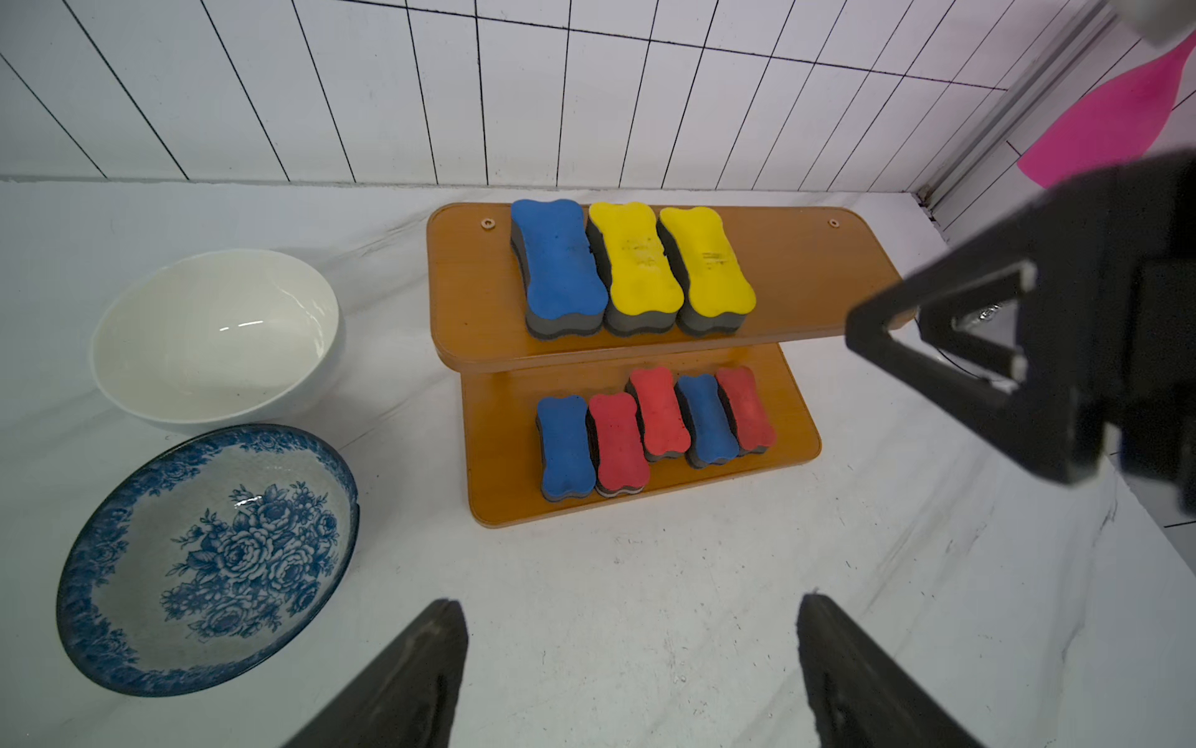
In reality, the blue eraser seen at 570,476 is 33mm wide.
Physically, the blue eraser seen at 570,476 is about 68mm in length.
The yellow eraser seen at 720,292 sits 214mm from the camera.
